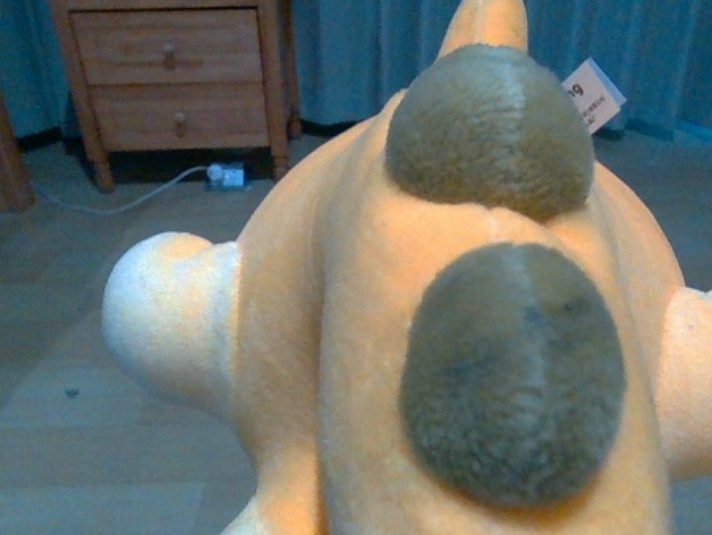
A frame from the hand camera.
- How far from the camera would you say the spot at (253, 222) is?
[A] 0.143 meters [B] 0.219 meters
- A
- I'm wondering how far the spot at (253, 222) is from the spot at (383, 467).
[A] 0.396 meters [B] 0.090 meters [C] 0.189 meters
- B
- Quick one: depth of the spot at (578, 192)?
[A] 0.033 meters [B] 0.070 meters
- B
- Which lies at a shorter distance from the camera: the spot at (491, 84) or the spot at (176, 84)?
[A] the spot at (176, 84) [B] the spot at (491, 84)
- B
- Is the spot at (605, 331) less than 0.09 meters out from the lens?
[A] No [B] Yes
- B
